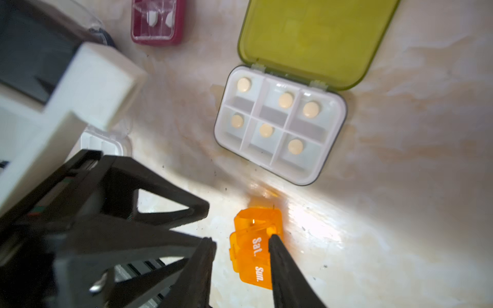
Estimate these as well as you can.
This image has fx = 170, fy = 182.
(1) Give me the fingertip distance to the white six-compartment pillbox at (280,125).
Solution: 9.2 cm.
